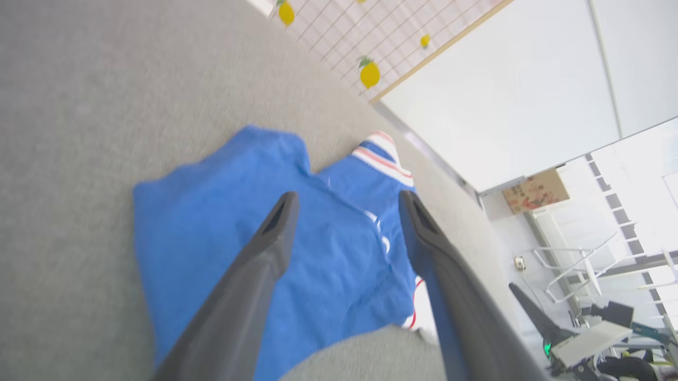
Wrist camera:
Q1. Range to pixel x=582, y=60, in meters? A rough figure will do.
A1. 0.98

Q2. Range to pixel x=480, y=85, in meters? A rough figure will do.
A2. 1.12

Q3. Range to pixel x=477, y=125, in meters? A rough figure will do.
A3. 1.30

